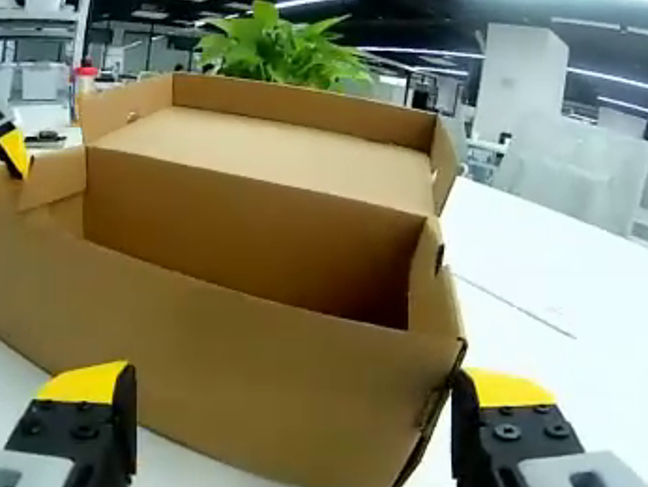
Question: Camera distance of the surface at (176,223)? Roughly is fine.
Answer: approximately 29 centimeters

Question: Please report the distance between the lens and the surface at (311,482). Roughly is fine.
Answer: approximately 16 centimeters

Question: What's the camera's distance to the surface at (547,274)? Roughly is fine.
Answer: approximately 46 centimeters

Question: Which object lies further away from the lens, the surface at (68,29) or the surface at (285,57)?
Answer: the surface at (68,29)

